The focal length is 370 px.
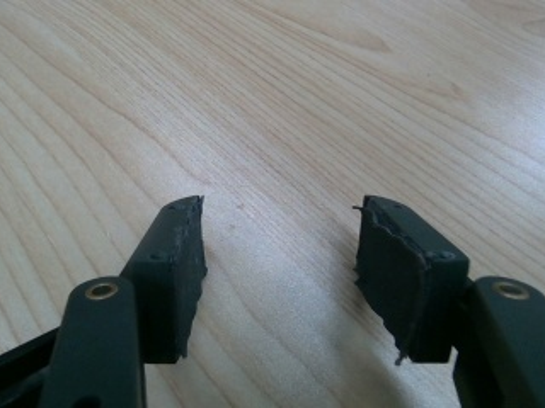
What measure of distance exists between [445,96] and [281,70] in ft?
0.207

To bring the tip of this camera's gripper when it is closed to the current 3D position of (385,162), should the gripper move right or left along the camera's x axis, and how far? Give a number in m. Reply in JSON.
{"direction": "right", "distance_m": 0.036}

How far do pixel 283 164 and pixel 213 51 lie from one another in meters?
0.061

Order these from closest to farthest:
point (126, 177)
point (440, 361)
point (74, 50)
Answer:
1. point (440, 361)
2. point (126, 177)
3. point (74, 50)

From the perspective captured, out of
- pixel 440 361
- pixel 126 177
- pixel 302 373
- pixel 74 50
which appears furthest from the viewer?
pixel 74 50

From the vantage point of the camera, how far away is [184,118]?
0.134m

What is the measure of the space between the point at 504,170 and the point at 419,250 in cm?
8.2

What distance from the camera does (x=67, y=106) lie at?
0.134m

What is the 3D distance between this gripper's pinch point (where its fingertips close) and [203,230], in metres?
0.024

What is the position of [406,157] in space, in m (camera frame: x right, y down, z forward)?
(0.046, -0.016, 0.130)

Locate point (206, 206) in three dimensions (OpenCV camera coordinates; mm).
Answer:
(-21, 1, 118)

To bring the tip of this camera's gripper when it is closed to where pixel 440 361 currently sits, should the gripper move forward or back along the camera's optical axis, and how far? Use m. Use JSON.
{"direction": "back", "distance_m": 0.038}

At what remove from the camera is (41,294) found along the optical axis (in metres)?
0.103

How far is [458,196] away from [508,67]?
68mm

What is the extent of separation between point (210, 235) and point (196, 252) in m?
0.031

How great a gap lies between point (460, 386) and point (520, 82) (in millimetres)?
129

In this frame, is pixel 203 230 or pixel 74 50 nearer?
pixel 203 230

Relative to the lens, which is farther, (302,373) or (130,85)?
(130,85)

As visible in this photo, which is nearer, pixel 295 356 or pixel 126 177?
pixel 295 356

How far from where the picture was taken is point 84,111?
0.134 m

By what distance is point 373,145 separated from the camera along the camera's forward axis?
5.21 inches

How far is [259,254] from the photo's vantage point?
0.112 m

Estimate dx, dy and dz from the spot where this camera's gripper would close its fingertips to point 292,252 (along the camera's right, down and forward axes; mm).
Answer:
(4, 8, 0)

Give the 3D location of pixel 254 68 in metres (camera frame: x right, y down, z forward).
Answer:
(-0.007, -0.054, 0.147)

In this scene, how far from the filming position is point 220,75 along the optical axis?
14.4 cm

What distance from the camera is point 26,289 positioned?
103 millimetres

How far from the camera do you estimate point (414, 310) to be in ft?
0.234
